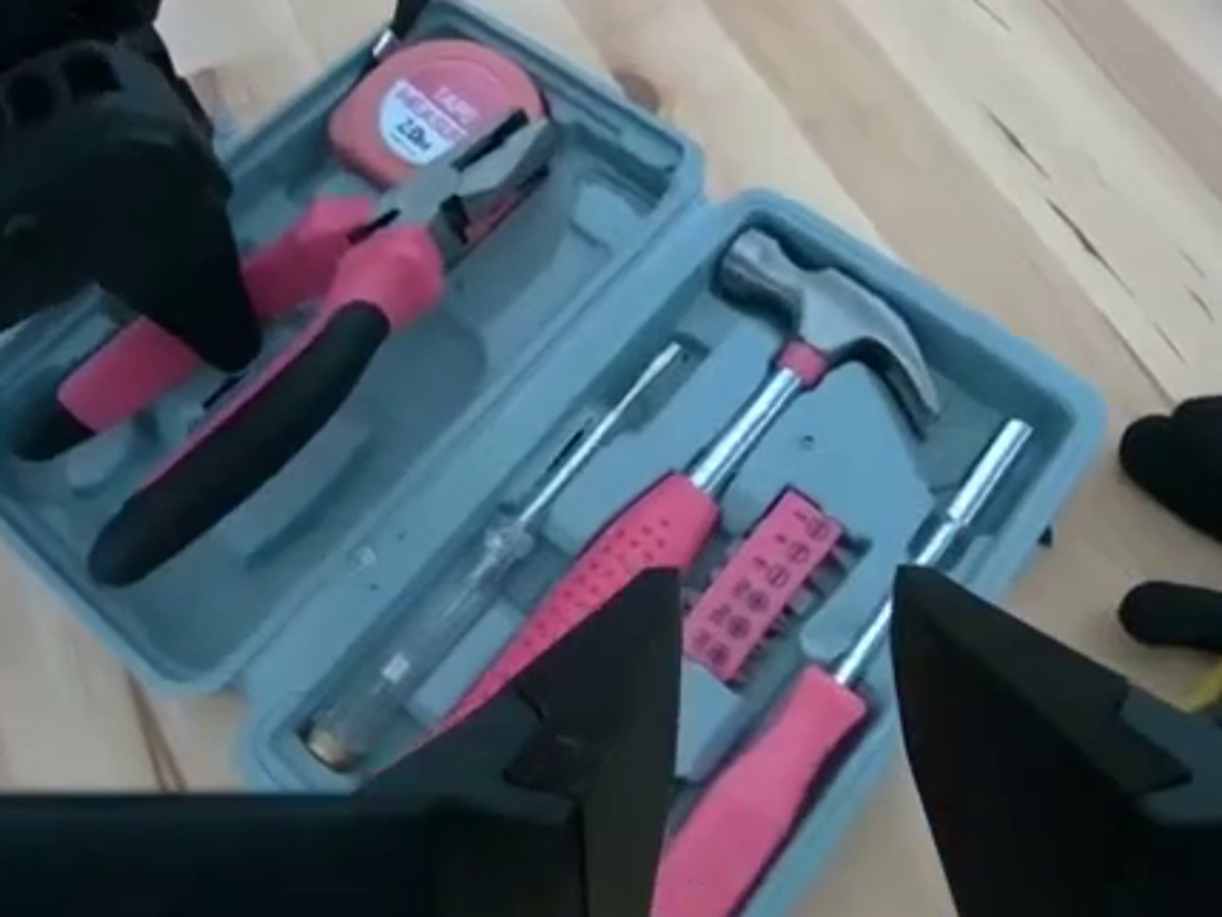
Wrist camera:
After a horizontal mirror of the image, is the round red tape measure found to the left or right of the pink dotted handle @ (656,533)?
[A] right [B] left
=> [A]
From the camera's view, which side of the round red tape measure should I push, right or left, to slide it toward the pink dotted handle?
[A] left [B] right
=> [A]
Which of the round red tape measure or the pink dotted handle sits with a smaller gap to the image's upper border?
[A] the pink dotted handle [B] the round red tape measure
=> [B]
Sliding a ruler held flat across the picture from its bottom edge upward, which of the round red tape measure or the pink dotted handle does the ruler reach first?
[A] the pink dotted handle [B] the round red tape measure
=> [A]
